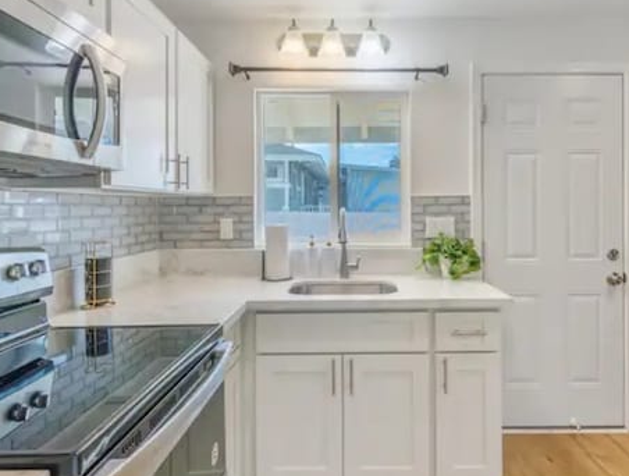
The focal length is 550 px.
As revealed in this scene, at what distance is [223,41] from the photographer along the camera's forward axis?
2.96m

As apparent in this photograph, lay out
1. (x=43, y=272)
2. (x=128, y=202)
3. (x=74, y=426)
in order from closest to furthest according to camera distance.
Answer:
(x=74, y=426) → (x=43, y=272) → (x=128, y=202)

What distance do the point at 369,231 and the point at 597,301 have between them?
51.1 inches

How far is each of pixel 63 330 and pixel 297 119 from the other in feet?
5.62

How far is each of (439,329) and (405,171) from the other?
1.08 meters

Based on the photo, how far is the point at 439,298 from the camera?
2.17m

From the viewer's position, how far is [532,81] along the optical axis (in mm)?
2864

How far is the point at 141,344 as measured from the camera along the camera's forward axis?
1.62 meters

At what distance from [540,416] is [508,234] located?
3.28 ft

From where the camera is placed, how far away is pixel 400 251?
2.94 m

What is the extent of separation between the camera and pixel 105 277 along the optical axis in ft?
7.19

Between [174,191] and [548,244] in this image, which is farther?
[548,244]

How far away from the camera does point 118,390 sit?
1.22 meters

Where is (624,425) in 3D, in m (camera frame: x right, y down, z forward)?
(1.67, 1.01, 2.91)

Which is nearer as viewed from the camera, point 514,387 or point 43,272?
point 43,272

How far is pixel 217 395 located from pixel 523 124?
2140mm

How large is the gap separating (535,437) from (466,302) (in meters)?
1.24

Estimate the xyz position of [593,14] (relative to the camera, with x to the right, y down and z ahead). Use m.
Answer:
(1.48, -1.18, 2.75)

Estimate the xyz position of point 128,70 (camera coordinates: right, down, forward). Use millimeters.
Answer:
(-607, -553, 1830)

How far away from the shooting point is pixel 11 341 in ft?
5.12

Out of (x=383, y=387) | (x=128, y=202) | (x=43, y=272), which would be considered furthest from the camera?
(x=128, y=202)

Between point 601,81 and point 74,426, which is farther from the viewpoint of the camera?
point 601,81

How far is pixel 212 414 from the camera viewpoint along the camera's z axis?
1.66m
